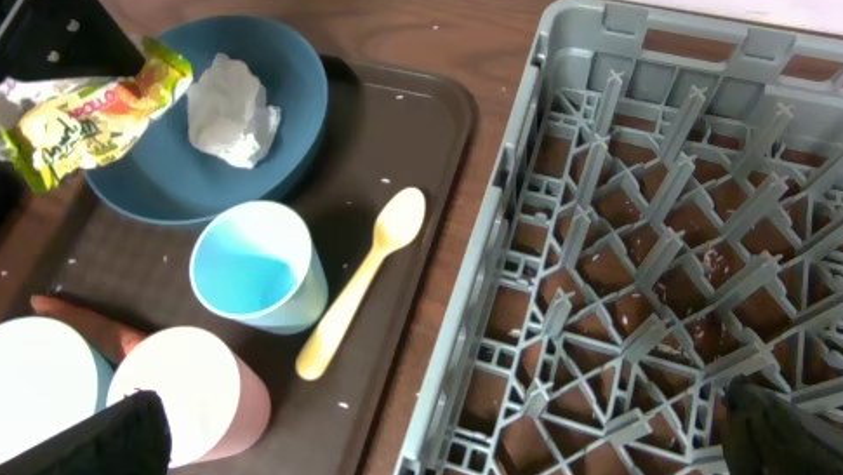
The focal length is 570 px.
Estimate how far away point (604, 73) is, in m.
0.441
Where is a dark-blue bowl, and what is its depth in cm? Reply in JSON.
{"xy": [171, 187], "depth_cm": 46.8}
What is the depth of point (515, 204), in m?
0.418
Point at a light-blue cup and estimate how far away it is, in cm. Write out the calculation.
Pixel: (256, 270)
Edges: (197, 243), (325, 283)
Apparent size = √((325 - 197)² + (283 - 243)²) = 134 px
Physical size ≈ 8.4 cm
Distance = focal length × physical size / apparent size = 570 × 8.4 / 134 = 35.7 cm
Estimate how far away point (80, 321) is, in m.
0.409
